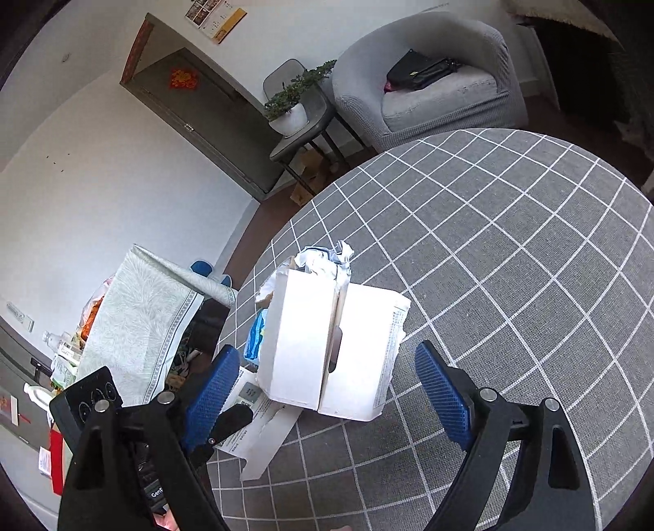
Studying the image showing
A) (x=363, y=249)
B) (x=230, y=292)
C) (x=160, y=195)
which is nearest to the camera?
(x=363, y=249)

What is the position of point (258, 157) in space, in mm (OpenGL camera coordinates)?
(-712, 1246, -2381)

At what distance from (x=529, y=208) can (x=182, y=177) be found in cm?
235.1

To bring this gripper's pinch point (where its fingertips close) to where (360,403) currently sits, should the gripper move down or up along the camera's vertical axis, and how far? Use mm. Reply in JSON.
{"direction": "down", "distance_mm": 33}

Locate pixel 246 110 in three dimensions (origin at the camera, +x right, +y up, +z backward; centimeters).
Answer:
(-88.0, 181.9, -224.1)

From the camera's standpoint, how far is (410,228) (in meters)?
0.20

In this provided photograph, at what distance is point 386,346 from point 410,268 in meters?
0.07

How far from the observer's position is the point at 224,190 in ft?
7.06

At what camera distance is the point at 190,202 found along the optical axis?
6.217 feet

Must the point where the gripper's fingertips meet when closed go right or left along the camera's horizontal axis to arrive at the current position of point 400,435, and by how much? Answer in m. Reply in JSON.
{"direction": "right", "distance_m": 0.042}

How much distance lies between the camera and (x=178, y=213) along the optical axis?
1.81 metres

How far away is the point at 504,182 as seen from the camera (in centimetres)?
15.9

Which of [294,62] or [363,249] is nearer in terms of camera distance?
[363,249]

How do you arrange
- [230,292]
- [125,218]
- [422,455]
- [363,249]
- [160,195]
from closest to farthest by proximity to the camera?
[422,455] < [363,249] < [230,292] < [125,218] < [160,195]

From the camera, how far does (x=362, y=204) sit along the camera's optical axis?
0.886ft

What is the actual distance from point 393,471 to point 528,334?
0.11 meters

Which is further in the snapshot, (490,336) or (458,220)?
(458,220)

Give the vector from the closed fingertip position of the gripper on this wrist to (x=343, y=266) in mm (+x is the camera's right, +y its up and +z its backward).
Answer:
(12, 43, -65)

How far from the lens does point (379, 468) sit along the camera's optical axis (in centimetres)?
11.3

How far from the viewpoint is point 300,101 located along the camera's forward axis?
1.21 metres

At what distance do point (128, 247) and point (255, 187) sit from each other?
1.37 meters

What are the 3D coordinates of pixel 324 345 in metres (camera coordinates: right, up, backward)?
(-0.001, -0.037, -0.129)

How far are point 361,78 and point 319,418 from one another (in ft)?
3.75

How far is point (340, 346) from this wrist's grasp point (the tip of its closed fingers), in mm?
7

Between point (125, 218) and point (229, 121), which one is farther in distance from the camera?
point (229, 121)

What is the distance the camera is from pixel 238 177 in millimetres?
2246
